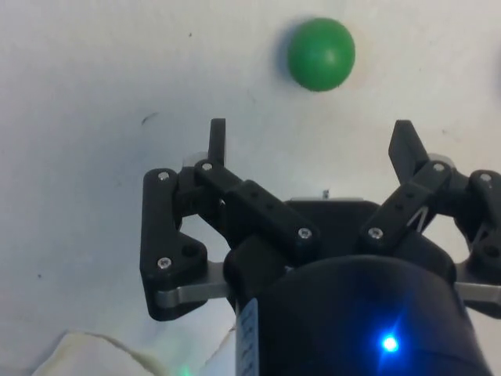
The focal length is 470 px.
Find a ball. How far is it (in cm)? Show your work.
Location: (321, 53)
Edge pixels: (296, 82), (340, 24)
Size in pixels = √((340 − 296)² + (82 − 24)²) = 73 px
Actual size ≈ 4.3 cm
Distance = focal length × actual size / size in pixels = 470 × 4.3 / 73 = 27.7 cm
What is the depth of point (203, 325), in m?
0.521
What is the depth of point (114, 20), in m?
0.309
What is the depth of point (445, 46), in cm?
32.5
